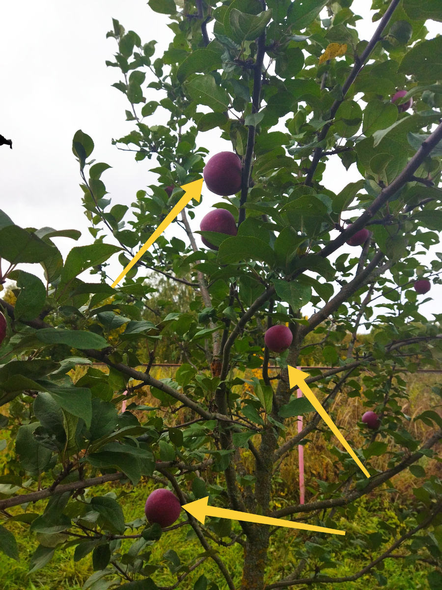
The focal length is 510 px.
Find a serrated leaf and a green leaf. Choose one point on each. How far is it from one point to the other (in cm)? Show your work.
Serrated leaf: at (198, 64), depth ≈ 73.2 cm
Green leaf: at (71, 338), depth ≈ 52.0 cm
Gap in the image plane ≈ 39.7 cm
Depth gap = 73.2 − 52.0 = 21.2 cm
Straight-line distance = √(gap in the image plane² + depth gap²) = √(39.7² + 21.2²) = 45.0 cm
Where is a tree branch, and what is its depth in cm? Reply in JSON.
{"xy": [342, 295], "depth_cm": 110.3}
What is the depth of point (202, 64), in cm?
73.2
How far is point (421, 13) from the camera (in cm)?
66.8
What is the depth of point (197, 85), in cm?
74.9
